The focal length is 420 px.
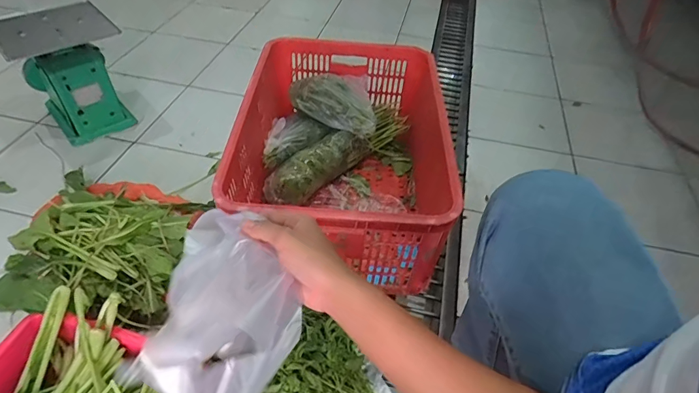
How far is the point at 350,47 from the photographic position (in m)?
1.105

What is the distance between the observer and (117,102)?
3.841ft

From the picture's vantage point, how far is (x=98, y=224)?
804 millimetres

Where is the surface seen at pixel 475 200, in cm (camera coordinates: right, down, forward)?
(32.9, 1.1, 108.9)

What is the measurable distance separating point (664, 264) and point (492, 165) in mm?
548

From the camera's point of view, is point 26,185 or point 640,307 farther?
point 26,185

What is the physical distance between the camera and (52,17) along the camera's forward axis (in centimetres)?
107.3

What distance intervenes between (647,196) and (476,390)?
3.795 feet

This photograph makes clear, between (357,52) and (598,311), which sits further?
(357,52)

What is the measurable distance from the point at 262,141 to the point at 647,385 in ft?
2.863

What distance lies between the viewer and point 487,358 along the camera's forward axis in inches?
18.69

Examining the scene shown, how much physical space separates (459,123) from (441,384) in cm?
109.2

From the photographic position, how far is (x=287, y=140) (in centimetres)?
103.1

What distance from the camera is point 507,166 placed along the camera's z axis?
1371mm

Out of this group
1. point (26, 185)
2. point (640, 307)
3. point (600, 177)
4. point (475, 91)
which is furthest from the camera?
point (475, 91)

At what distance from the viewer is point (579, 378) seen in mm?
324

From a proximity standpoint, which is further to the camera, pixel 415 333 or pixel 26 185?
pixel 26 185

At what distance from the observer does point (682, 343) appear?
26.2cm

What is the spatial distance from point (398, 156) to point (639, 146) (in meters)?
0.707

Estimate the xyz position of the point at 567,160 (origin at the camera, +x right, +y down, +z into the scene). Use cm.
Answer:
(64.6, -10.8, 124.0)

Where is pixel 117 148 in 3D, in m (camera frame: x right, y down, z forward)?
(-0.652, -0.135, 1.176)

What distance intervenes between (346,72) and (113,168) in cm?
70.6

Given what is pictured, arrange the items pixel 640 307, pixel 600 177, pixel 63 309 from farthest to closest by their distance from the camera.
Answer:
pixel 600 177 > pixel 63 309 > pixel 640 307
